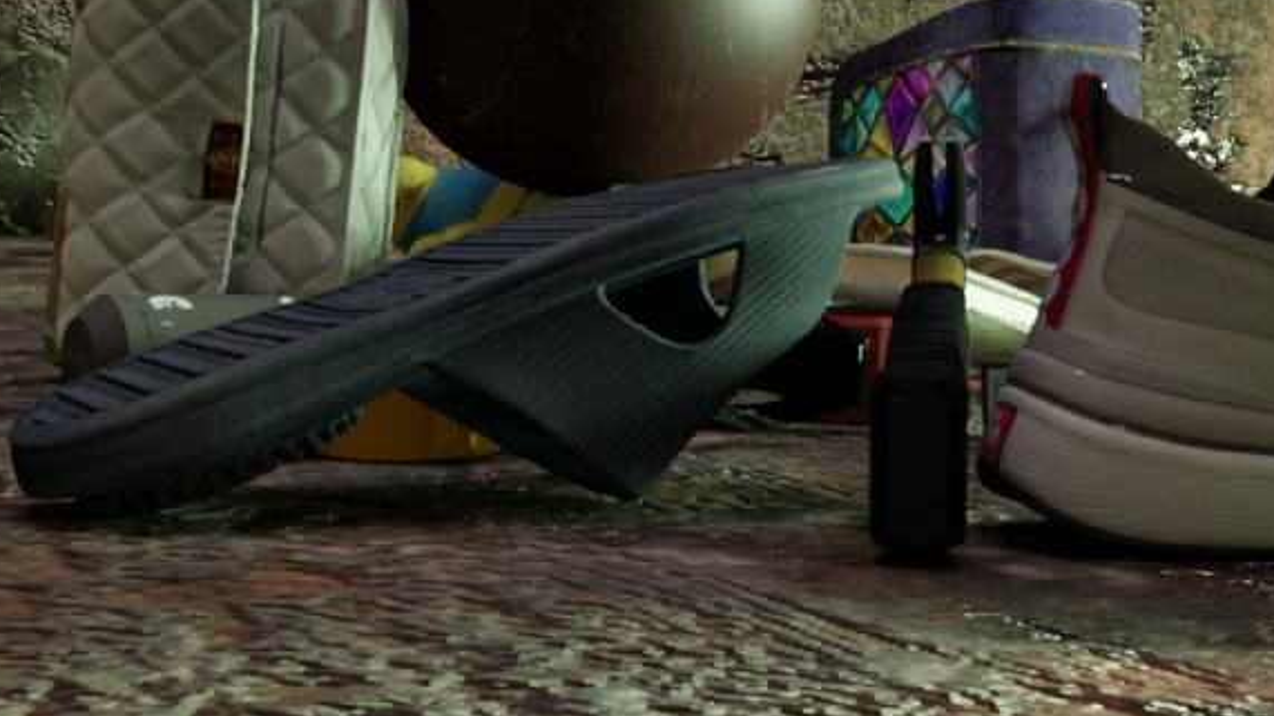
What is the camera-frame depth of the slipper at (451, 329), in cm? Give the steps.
Edges: (11, 469), (835, 283)
Actual size across the view ≈ 24.1 cm
Apparent size = √((835 − 11)² + (469 − 283)²) = 845 px
Focal length ≈ 2050 px
Distance from the camera = focal length × actual size ÷ apparent size = 2050 × 24.1 ÷ 845 = 58.5 cm
